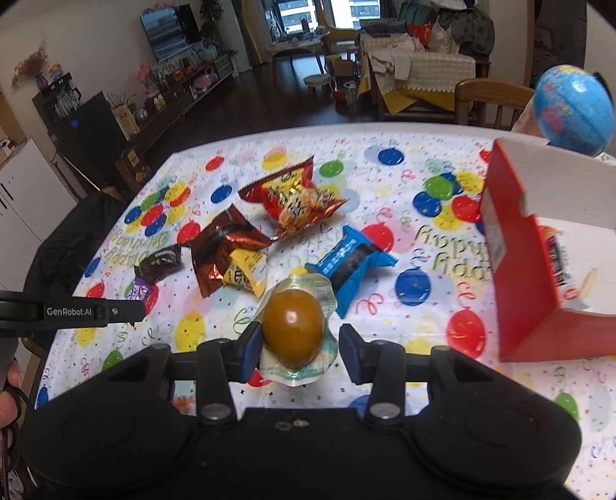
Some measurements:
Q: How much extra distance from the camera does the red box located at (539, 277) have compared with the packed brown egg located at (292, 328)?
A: Depth difference is 2.1 cm.
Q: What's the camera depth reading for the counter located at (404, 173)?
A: Approximately 38.8 cm.
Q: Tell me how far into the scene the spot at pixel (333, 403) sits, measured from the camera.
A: Depth: 22.7 cm.
